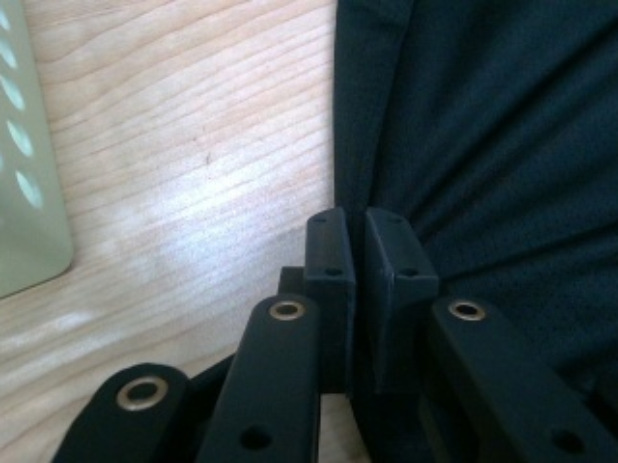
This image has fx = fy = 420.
the spot at x=223, y=305 → the spot at x=168, y=195 length (centimetres):
3.7
depth at the spot at x=223, y=305 (centimetres):
11.2
the spot at x=503, y=269 range from camera (centimetres):
9.9
Euclidean the spot at x=226, y=402–the spot at x=503, y=269 (centimetres):
7.4
